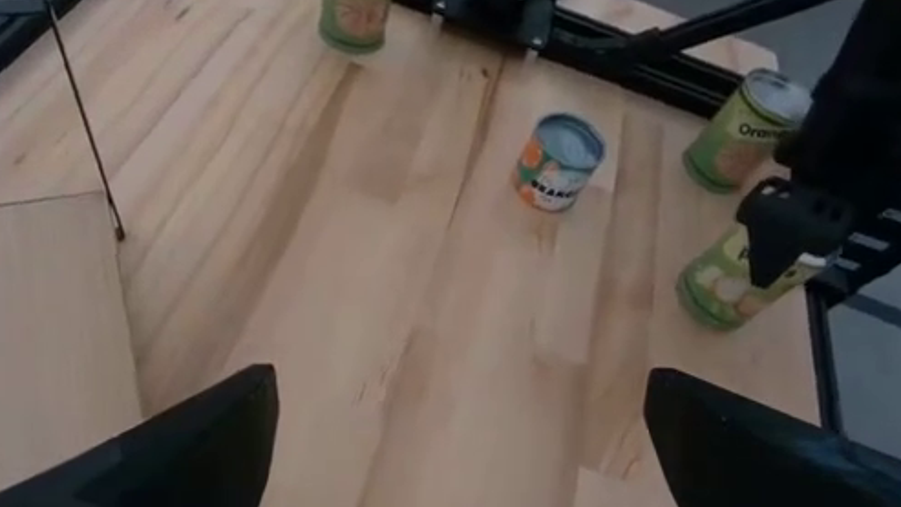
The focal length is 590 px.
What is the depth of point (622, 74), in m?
0.646
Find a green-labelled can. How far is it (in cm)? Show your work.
Pixel: (360, 37)
Endpoints: (322, 3), (388, 8)
Size in the image = sqrt((388 - 322)**2 + (8 - 3)**2) = 66 px
Actual size ~ 6.2 cm
Distance from the camera = focal length * actual size / size in the image = 590 * 6.2 / 66 = 55.4 cm
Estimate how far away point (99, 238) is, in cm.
37.3
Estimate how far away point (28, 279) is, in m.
0.350
